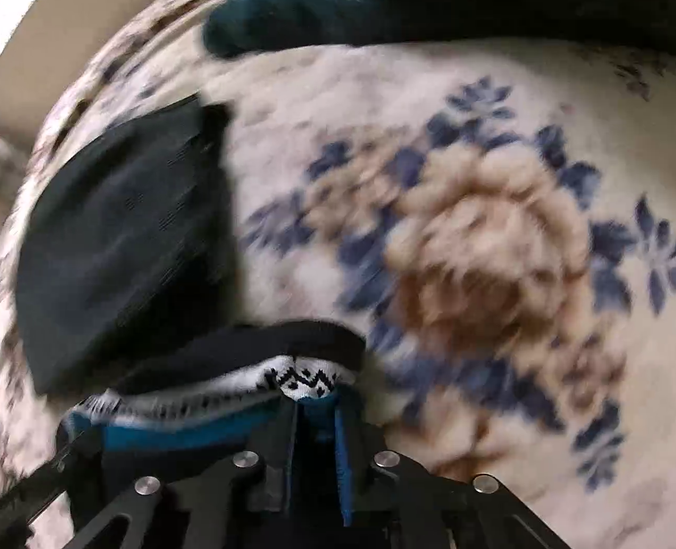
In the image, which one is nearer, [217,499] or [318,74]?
[217,499]

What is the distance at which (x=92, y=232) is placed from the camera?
0.219 metres

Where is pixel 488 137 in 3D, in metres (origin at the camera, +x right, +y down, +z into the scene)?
(0.087, -0.081, 0.161)

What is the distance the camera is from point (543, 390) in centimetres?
12.1

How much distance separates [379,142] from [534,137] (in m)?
0.094

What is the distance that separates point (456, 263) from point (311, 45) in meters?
0.228

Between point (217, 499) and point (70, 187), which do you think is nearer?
point (217, 499)

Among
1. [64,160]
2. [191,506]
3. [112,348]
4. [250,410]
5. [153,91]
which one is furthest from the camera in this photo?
[64,160]

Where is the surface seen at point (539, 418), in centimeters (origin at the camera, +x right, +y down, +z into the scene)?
(9.5, 6.2, 11.7)

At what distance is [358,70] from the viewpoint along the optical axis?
0.207 m

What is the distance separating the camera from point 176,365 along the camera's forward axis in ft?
0.423

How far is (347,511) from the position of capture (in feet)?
0.197

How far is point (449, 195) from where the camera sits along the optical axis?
16.2 centimetres

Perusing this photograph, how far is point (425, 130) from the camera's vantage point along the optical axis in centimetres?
17.6

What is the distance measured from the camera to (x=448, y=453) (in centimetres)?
12.8

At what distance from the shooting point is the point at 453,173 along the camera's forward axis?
164mm

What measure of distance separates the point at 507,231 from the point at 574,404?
0.295 ft

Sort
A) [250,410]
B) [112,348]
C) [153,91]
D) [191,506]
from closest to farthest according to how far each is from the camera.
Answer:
[191,506] < [250,410] < [112,348] < [153,91]

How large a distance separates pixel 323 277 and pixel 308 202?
1.92 inches

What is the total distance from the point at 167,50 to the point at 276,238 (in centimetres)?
41.8

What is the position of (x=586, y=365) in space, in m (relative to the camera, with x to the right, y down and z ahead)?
(0.118, 0.038, 0.115)

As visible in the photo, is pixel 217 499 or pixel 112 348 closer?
pixel 217 499

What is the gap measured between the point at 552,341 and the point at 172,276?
0.198 m
